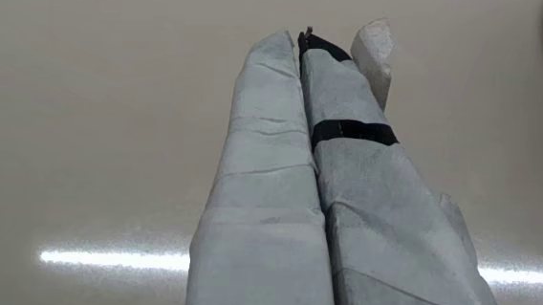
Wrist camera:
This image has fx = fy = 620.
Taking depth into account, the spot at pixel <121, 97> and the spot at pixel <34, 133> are 29mm apart.
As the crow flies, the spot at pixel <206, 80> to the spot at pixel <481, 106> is 86mm.
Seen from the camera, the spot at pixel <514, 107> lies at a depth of 191mm.
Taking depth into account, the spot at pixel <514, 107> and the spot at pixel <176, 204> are 107mm apart.
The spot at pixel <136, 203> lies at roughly 182mm from the camera.
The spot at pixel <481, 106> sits 191mm from the camera.
